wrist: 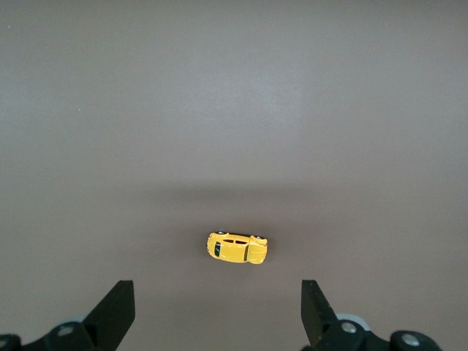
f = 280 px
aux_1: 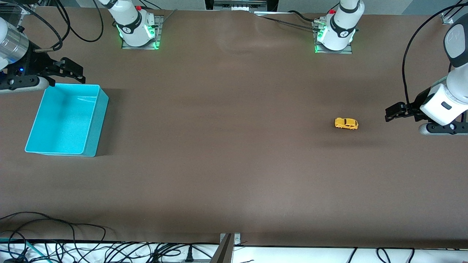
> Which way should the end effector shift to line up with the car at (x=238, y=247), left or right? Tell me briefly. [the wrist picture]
From what I can see, right.
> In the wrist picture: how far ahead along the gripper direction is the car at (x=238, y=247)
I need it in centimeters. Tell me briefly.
Looks like 30.8 cm.
